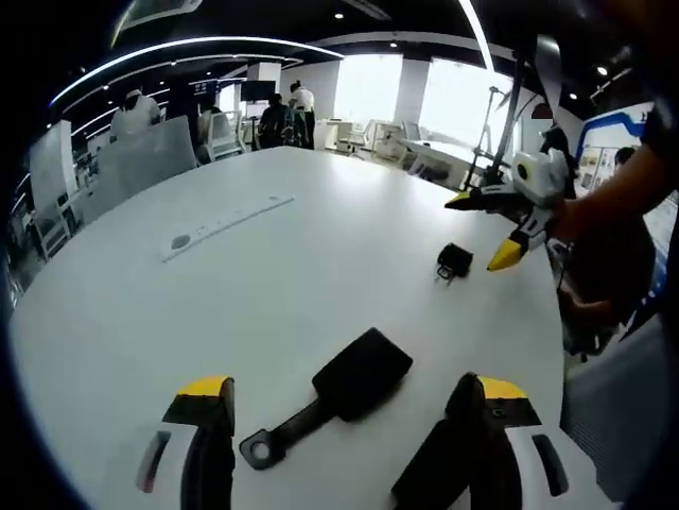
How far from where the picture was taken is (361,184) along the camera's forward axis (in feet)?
1.900

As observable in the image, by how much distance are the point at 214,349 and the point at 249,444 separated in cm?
10.5

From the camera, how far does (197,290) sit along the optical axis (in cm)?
24.2

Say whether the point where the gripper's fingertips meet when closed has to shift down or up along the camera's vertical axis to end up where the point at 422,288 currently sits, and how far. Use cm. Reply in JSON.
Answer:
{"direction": "up", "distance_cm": 3.8}

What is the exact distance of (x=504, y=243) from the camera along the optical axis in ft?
0.759

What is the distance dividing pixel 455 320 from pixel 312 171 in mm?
594

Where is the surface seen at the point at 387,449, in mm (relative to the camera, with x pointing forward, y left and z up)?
(140, -30, -144)

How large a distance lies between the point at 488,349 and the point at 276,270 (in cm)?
28.7

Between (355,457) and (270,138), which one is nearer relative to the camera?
(355,457)

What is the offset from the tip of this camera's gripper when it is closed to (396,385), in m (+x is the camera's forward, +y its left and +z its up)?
(0.072, -0.039, -0.045)

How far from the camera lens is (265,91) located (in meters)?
2.903

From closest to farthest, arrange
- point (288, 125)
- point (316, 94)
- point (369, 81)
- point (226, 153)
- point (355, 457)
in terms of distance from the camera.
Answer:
point (355, 457) → point (226, 153) → point (288, 125) → point (369, 81) → point (316, 94)

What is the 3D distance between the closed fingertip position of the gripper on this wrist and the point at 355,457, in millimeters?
90

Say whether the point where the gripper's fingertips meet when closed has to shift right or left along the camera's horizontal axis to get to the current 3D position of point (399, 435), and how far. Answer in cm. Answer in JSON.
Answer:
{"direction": "right", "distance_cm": 3.7}

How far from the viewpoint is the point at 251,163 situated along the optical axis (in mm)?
712

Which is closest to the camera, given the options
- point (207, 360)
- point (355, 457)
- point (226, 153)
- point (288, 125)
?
point (355, 457)

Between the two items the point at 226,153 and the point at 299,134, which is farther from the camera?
the point at 299,134

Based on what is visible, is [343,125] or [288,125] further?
[343,125]

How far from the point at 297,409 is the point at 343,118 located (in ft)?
17.465

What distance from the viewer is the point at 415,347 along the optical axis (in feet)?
0.725

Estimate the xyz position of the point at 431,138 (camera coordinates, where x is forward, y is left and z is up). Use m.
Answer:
(3.526, -1.526, 2.546)

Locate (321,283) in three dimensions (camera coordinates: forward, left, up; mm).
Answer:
(280, 36, -13)

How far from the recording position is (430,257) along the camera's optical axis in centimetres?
34.7

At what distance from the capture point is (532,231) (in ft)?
0.709

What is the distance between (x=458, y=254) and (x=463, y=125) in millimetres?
4187

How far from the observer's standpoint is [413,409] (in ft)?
0.556

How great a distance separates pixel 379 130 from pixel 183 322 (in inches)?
181.08
